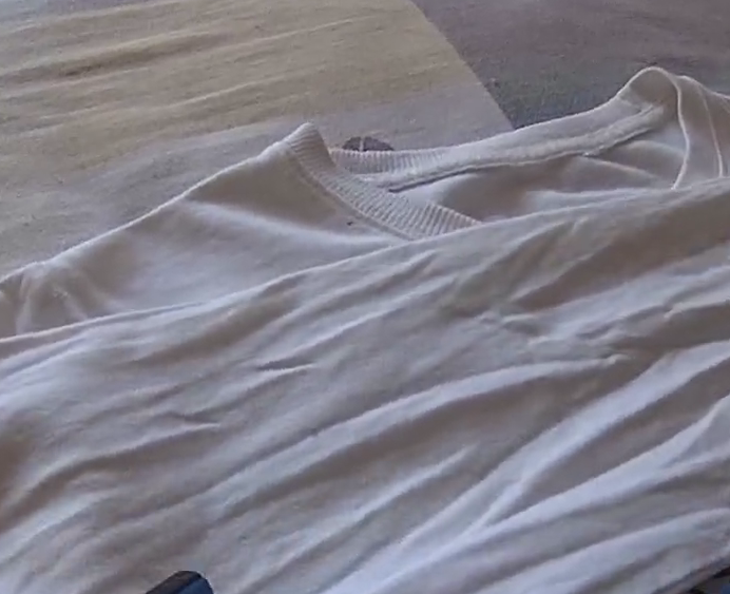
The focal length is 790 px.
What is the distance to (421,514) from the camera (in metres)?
0.176

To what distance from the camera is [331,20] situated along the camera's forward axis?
346mm

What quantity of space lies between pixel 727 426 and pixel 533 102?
0.541 feet

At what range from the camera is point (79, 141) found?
0.278m

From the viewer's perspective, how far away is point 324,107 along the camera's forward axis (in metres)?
0.301

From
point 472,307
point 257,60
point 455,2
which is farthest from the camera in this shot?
point 455,2

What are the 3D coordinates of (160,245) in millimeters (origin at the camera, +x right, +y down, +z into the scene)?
(-63, -17, 237)

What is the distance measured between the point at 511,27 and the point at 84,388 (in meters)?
0.261

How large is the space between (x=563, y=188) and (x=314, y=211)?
0.091 meters

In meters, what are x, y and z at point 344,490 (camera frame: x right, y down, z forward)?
(-0.005, 0.045, 0.179)

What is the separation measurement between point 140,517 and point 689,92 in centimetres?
27.1

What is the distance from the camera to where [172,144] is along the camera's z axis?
0.280 metres

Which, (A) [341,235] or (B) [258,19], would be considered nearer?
(A) [341,235]

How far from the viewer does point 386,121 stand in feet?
0.977

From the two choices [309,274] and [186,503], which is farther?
[309,274]

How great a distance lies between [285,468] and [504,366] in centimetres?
6.7

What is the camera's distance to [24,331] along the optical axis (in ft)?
0.674

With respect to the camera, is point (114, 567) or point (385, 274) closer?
point (114, 567)

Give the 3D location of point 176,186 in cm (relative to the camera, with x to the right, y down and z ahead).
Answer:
(-6.5, -3.9, 26.4)

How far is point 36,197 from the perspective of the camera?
0.255 metres

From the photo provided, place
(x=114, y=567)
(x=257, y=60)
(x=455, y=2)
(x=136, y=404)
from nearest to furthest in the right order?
(x=114, y=567) → (x=136, y=404) → (x=257, y=60) → (x=455, y=2)

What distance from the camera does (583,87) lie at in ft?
1.064

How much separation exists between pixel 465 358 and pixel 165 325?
0.268 feet
